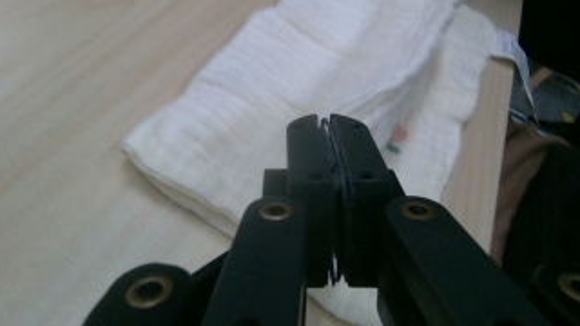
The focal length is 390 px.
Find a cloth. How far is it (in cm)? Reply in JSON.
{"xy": [367, 49], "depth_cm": 25.6}
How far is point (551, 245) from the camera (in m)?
0.268
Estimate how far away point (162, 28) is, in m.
0.228
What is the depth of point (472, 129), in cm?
24.3
